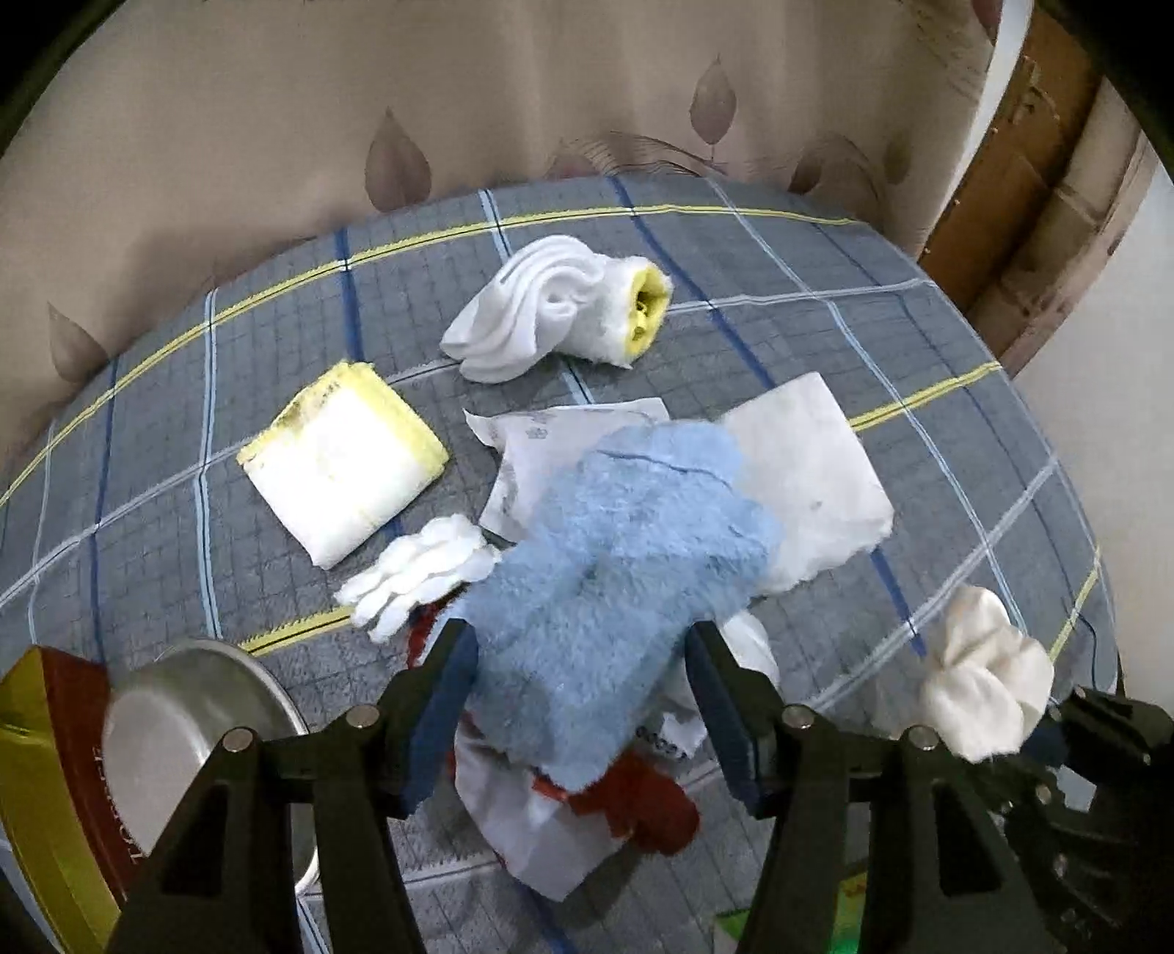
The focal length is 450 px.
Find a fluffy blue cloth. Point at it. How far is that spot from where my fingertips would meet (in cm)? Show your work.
Where the fingertips would meet: at (578, 623), depth ≈ 13.1 cm
Fluffy blue cloth: at (642, 544), depth ≈ 11.9 cm
Forward = object depth - fingertip depth = 11.9 - 13.1 = -1.2 cm
Right of the fingertips ≈ 1.7 cm
Down from the fingertips ≈ -2.4 cm
Total distance = √(forward² + right² + down²) = √((-1.2)² + 1.7² + (-2.4)²) = 3.2 cm
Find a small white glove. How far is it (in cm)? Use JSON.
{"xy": [422, 568], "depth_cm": 11.9}
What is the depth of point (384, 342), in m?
0.222
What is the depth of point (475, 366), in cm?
19.8
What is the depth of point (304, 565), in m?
0.169
